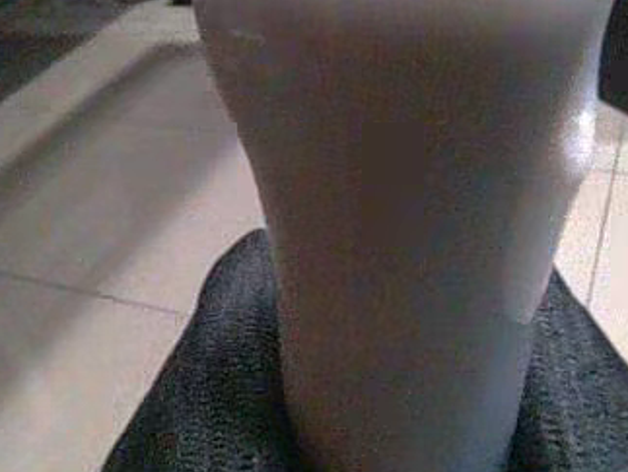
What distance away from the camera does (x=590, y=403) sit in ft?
0.214

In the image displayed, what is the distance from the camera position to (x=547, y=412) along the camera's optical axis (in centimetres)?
6.5

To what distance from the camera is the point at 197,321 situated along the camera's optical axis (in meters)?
0.075

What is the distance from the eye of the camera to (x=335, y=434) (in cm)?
6.0

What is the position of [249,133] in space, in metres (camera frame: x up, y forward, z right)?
(0.008, 0.062, -0.005)

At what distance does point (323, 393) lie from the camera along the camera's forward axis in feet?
0.194

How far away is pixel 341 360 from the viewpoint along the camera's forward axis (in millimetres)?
57

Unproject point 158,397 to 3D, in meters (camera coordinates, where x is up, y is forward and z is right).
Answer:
(-0.014, 0.069, -0.013)

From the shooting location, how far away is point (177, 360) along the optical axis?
72mm

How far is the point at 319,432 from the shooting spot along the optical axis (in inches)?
2.42

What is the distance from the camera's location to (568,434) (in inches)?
2.50

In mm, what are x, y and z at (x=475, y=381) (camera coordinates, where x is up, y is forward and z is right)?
(-10, 57, 11)
